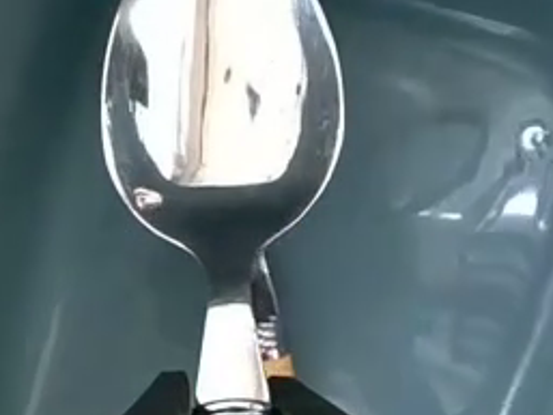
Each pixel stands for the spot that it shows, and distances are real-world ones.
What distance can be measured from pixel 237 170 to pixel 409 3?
0.220ft

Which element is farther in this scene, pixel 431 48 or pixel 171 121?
pixel 431 48

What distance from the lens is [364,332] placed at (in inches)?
6.52

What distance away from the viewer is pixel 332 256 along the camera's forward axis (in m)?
0.165

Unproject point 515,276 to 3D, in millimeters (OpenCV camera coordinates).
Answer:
(51, 16, 162)

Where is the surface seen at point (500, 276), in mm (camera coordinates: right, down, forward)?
(48, 16, 162)

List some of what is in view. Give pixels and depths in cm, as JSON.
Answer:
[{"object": "orange spoon", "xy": [222, 104], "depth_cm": 11.5}]

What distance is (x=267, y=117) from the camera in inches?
4.56

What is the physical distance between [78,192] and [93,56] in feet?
0.103

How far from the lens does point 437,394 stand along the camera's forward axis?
0.540 ft

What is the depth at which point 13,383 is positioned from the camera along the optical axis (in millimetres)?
163

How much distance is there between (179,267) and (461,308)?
65 millimetres

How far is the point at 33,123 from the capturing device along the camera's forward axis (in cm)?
14.4

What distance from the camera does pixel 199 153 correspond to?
0.114 meters

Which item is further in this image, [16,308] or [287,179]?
[16,308]

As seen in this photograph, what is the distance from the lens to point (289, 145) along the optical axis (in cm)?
11.5
